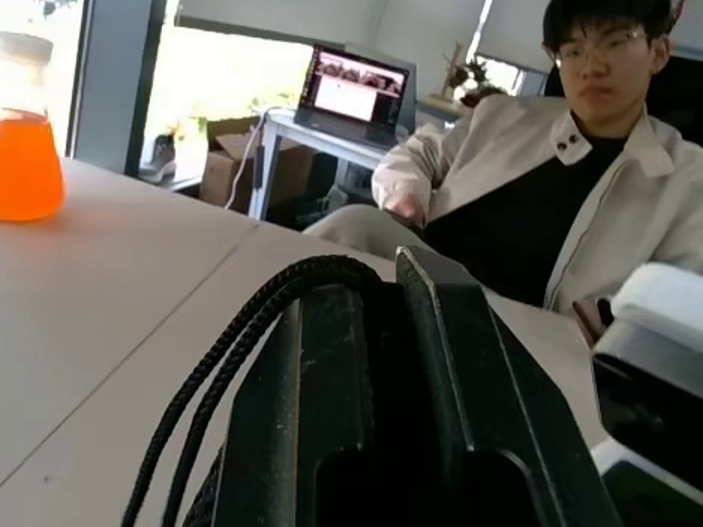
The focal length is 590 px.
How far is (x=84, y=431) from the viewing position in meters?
0.33

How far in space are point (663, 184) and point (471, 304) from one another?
0.94 meters

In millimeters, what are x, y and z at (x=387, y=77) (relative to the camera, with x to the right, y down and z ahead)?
(97, -509, 1597)

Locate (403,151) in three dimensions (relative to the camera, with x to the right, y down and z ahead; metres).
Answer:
(0.101, -0.219, 1.159)

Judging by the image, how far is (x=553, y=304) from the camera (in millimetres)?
928

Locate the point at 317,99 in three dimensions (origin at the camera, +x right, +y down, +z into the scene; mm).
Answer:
(-97, -459, 1632)

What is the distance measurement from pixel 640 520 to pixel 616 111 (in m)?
0.88

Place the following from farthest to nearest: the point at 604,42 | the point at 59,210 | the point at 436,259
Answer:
the point at 604,42
the point at 59,210
the point at 436,259

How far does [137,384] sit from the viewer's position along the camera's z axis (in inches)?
14.84

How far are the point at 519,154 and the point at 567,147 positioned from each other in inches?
3.41

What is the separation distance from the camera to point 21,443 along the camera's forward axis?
0.31 m

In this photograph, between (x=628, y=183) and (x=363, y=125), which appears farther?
(x=363, y=125)

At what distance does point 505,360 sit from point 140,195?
26.28 inches

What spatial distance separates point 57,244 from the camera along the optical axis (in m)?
0.51

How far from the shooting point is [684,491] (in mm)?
137

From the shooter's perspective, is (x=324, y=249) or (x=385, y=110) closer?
(x=324, y=249)

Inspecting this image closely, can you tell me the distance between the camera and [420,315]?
0.247 feet

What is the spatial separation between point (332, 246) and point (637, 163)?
0.51 metres

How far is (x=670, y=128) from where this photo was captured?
3.038 ft

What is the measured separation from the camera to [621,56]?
2.864 ft

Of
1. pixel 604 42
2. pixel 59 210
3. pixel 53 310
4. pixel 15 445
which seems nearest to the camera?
pixel 15 445

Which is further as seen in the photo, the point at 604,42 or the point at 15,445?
the point at 604,42

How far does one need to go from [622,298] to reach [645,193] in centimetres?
86.0
